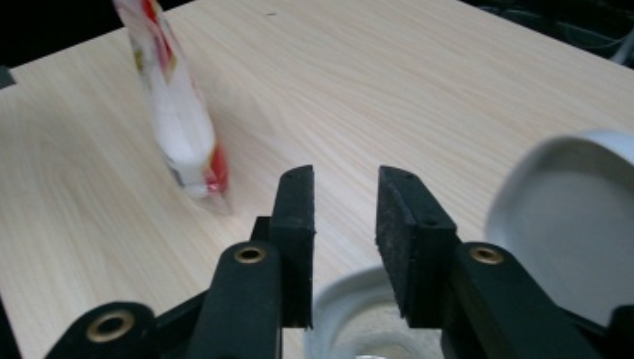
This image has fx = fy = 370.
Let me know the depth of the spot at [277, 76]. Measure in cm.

Around 40.9 cm

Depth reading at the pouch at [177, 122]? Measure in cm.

Around 23.3 cm

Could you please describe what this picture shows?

The picture shows a black two-fingered gripper over a light wood-grain table with a white and red plastic package and two pale, rounded items.

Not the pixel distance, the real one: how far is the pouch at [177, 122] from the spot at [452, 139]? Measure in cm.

Around 24.3 cm

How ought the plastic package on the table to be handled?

It should be grasped gently so that the thin plastic is not torn.

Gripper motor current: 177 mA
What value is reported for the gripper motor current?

The reported gripper motor current is 177 mA.

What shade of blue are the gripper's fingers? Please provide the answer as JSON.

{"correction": "The gripper's fingers are not blue.", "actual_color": "black"}

